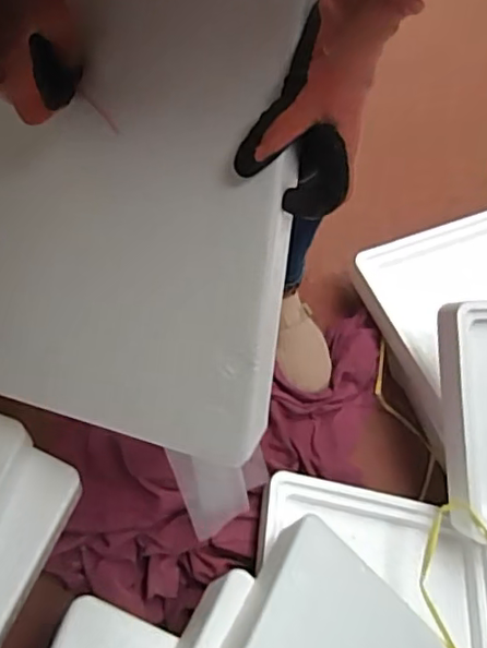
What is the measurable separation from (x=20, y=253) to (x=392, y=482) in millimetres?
637

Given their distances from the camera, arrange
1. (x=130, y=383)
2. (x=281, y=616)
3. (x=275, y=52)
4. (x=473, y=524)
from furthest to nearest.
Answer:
(x=473, y=524), (x=281, y=616), (x=130, y=383), (x=275, y=52)

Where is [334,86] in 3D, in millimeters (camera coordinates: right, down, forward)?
(54, -149, 392)

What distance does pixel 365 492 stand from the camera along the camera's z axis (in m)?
0.899

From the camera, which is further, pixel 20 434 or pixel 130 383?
pixel 20 434

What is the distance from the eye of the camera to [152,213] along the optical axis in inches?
18.47

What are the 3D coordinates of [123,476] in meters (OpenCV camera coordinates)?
(-0.167, 0.202, 0.849)

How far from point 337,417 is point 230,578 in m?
0.314

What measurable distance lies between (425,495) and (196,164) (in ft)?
2.206

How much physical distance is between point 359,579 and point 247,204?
1.671ft

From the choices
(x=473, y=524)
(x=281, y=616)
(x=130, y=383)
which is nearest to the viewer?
(x=130, y=383)

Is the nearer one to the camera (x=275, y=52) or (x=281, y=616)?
(x=275, y=52)

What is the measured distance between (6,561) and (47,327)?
1.013 feet

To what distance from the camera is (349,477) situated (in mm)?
915

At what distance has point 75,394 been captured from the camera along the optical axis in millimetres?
535

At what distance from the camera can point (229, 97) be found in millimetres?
422

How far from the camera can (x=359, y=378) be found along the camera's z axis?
962 mm

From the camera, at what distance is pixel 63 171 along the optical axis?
485mm

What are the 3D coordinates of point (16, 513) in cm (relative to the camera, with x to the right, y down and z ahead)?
(-26.0, 21.2, 69.7)

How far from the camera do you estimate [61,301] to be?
0.520m

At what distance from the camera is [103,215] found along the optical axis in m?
0.487

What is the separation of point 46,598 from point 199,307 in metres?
0.565
